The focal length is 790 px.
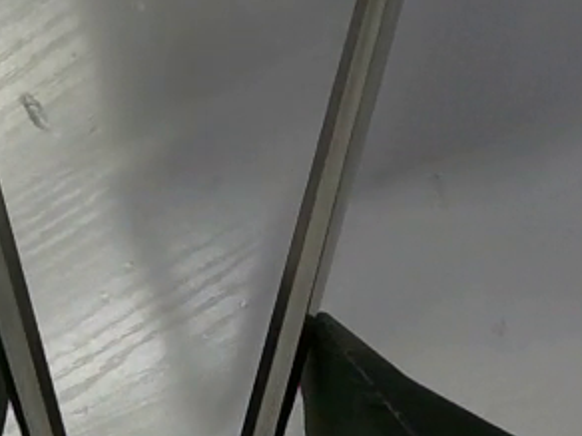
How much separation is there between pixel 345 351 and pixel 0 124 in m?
0.096

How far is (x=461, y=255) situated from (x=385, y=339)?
0.027 metres

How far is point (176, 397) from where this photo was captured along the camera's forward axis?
19.6 centimetres

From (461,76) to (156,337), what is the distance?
9.2 cm

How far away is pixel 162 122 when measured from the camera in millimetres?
169

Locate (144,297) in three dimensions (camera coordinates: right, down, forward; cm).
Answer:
(-3.5, 1.9, 18.5)

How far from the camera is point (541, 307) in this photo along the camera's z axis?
188 mm

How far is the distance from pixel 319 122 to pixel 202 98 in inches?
1.01

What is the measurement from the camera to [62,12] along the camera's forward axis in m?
0.160

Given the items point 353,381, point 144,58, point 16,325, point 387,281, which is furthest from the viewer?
point 387,281

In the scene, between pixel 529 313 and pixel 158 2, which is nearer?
pixel 158 2

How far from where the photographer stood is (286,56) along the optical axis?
0.165 metres

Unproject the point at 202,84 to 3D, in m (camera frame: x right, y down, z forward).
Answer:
(-0.019, -0.028, 0.166)

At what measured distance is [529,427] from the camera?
0.201 m

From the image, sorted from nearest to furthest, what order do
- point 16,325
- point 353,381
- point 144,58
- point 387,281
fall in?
point 353,381 < point 16,325 < point 144,58 < point 387,281

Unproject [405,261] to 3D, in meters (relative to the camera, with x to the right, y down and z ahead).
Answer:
(0.025, 0.010, 0.183)

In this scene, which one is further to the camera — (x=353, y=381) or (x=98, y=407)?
(x=98, y=407)

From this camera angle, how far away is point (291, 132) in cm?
17.1

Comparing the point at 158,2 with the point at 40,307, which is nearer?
the point at 158,2

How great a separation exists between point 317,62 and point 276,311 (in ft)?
0.193

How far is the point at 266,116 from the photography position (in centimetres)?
16.9

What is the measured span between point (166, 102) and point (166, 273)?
0.135 feet

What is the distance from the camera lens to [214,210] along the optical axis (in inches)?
6.98
